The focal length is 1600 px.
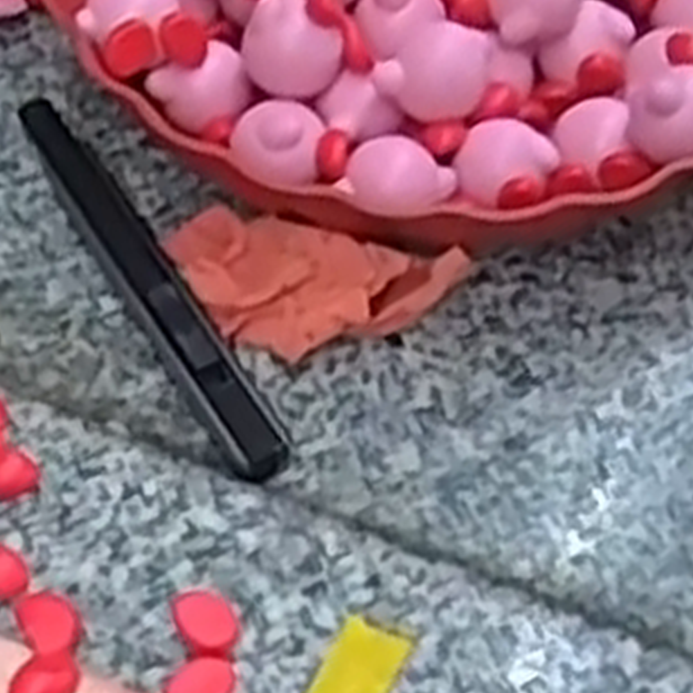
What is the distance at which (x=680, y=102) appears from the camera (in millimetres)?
451

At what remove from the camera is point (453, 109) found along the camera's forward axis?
47.8 centimetres

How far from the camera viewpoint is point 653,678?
401 millimetres

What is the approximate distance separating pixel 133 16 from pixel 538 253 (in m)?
0.140

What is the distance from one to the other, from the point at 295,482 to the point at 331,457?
0.042 feet

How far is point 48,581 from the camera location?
16.11 inches

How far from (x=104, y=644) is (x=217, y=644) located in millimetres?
32

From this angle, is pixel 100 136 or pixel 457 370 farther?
pixel 100 136

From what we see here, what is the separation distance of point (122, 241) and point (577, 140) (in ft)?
0.455

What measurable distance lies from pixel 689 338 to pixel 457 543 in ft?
0.323

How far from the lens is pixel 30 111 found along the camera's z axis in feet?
1.659

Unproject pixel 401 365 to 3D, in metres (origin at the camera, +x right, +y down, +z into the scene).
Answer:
(0.016, 0.006, 0.462)

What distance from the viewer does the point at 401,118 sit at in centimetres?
48.1

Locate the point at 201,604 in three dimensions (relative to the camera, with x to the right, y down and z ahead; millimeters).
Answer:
(-36, 63, 393)

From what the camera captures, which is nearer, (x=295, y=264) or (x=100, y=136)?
(x=295, y=264)

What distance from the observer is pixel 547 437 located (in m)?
0.448

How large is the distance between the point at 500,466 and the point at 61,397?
12.5 cm

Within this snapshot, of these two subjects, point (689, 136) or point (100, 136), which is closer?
point (689, 136)

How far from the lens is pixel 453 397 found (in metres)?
0.456

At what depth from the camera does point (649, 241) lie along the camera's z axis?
490 millimetres

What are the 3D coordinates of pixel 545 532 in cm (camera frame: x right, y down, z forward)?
(5.3, 5.0, 43.1)
